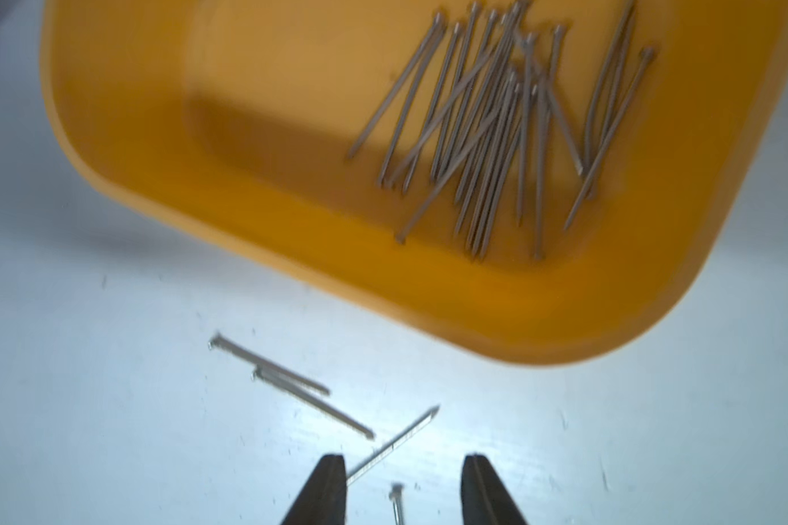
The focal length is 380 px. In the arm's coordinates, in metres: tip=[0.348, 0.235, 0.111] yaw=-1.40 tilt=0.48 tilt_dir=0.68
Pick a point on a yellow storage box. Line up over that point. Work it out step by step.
Yellow storage box: pixel (119, 111)
Going straight down, the gripper lands at: (452, 356)
Gap right in the picture ≈ -0.145 m
Gap up in the picture ≈ 0.106 m
Picture right, in the arm's axes = (cos(yaw), sin(yaw)) = (cos(-1.40), sin(-1.40)) = (0.170, -0.985)
Picture up, in the arm's axes = (-sin(yaw), cos(yaw)) = (0.985, 0.170)
Move = gap right * picture right + gap up * picture up = -0.145 * (0.170, -0.985) + 0.106 * (0.985, 0.170) = (0.080, 0.161) m
Target = tip + move = (0.348, 0.235) + (0.080, 0.161) = (0.428, 0.396) m
Distance to move = sqrt(0.080^2 + 0.161^2) = 0.180 m
Lined up before the move (within 0.02 m)? 0.180 >= 0.02, so no
